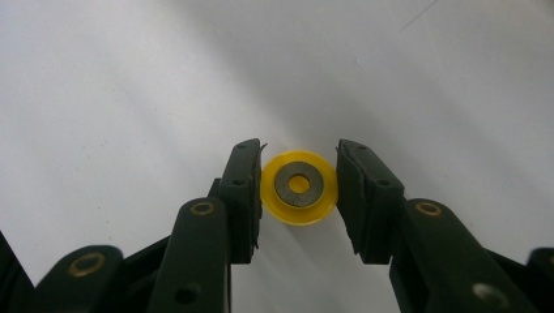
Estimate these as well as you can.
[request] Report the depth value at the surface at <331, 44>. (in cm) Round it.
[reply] 14 cm
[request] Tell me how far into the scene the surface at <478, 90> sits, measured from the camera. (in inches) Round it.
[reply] 5 in
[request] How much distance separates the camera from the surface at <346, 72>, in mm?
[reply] 141 mm
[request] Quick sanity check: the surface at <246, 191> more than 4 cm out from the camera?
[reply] yes
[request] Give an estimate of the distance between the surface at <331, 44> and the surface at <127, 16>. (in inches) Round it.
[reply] 4 in
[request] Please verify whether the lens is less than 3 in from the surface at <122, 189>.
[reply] no
